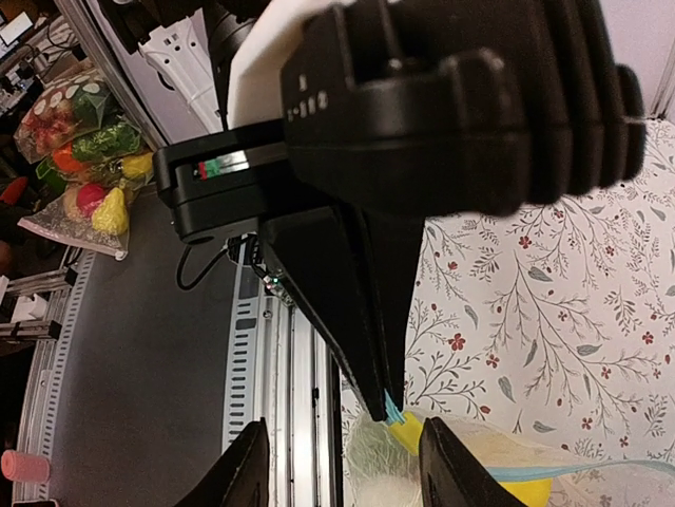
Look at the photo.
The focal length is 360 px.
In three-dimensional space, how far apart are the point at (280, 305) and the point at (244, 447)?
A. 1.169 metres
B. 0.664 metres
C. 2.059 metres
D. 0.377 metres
D
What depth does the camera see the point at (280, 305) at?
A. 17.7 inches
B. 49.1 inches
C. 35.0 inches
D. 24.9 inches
A
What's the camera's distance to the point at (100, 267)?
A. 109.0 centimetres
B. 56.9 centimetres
B
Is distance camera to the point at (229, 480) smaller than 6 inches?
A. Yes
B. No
A
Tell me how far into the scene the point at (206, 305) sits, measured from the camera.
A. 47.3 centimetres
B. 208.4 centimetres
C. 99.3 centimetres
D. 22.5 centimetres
A
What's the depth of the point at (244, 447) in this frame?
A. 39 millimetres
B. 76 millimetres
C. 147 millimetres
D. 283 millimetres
B
